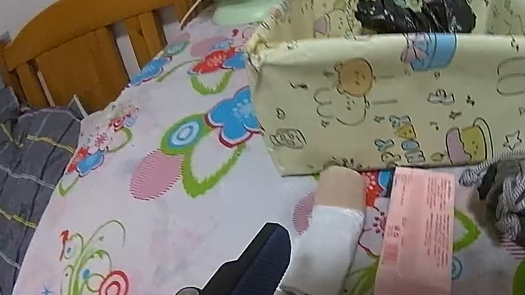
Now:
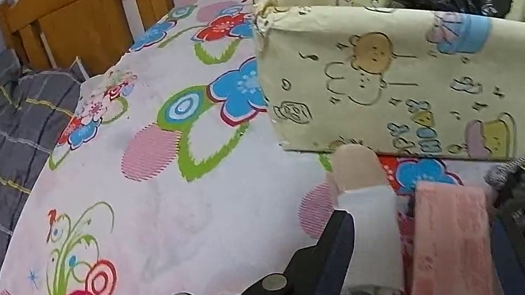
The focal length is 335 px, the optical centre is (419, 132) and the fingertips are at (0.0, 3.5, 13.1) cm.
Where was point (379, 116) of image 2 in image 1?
[366, 134]
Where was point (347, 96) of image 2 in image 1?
[336, 119]
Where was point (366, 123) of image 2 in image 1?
[355, 142]
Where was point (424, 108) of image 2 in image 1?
[406, 122]
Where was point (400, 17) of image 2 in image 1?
[377, 42]
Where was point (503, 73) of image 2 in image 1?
[472, 82]
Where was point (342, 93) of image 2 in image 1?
[331, 117]
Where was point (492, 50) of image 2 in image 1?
[459, 63]
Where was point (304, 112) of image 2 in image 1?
[298, 138]
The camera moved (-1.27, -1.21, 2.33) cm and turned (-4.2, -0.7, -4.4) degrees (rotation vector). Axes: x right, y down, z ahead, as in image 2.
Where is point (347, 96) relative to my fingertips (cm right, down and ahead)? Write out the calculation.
In image 1: (336, 119)
Lens distortion: small
Corrected for the turn = (336, 119) rotated by (4.2, 0.7, 4.4) degrees = (342, 88)
Shift in y = 88 − 96 = -8 px, too small to triangulate
Estimated depth ≈ 16.9 cm
Right of the camera = (x − centre x) × depth ÷ focal length = (347 − 419) × 16.9 ÷ 335 = -3.6 cm
Down from the camera = (y − centre y) × depth ÷ focal length = (96 − 132) × 16.9 ÷ 335 = -1.8 cm
From the fingertips = (right, down, depth) − fingertips = (-3.6, -1.8, 16.9) − (0.0, 3.5, 13.1) = (-3.6, -5.3, 3.8) cm
Is that point where the fingertips would close? no
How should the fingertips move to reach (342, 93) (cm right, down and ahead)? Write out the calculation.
In image 1: (331, 117)
Lens distortion: small
Corrected for the turn = (331, 117) rotated by (4.2, 0.7, 4.4) degrees = (337, 86)
Shift in y = 86 − 93 = -7 px, too small to triangulate
Estimated depth ≈ 16.7 cm
Right of the camera = (x − centre x) × depth ÷ focal length = (342 − 419) × 16.7 ÷ 335 = -3.8 cm
Down from the camera = (y − centre y) × depth ÷ focal length = (93 − 132) × 16.7 ÷ 335 = -1.9 cm
From the fingertips = (right, down, depth) − fingertips = (-3.8, -1.9, 16.7) − (0.0, 3.5, 13.1) = (-3.8, -5.4, 3.6) cm
Is that point where the fingertips would close? no
